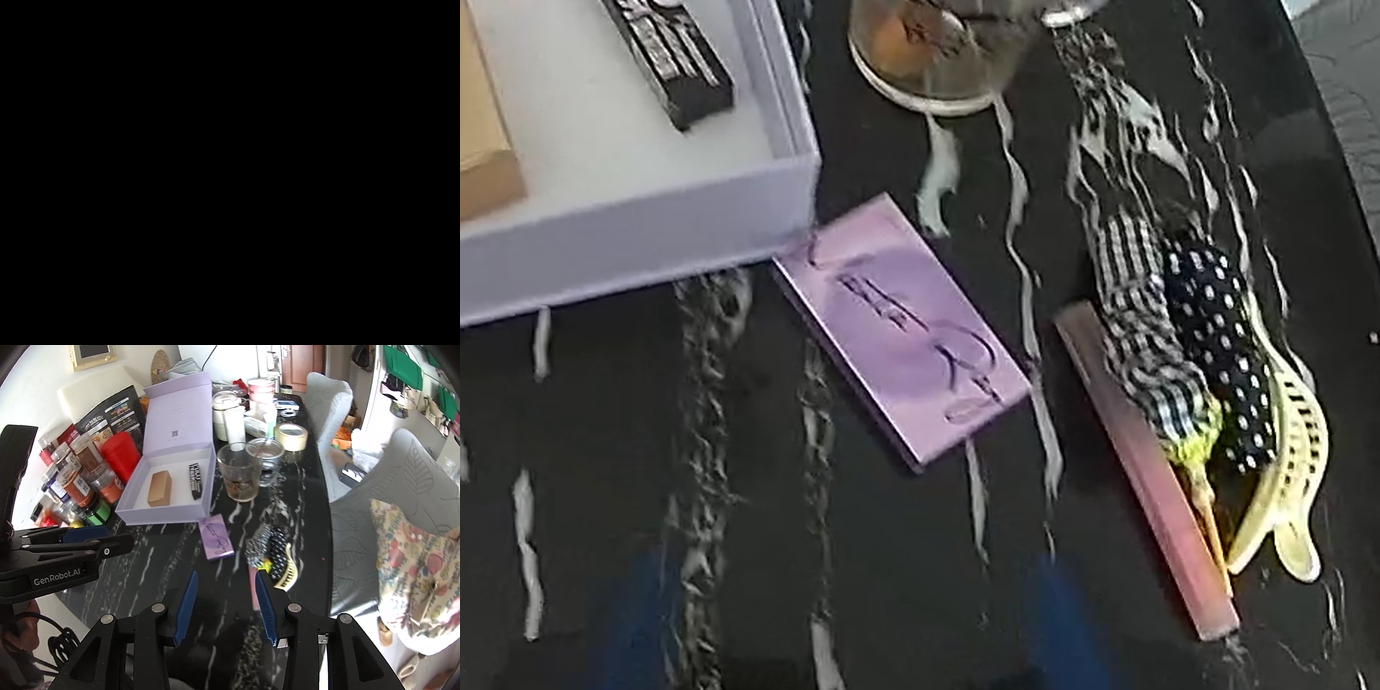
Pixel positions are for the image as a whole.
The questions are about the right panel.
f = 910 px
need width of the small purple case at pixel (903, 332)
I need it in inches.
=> That'd be about 2.1 inches.
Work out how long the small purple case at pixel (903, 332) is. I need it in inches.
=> I make the small purple case at pixel (903, 332) about 3.6 inches.
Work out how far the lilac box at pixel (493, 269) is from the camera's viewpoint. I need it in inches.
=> Estimated at 11.4 inches.
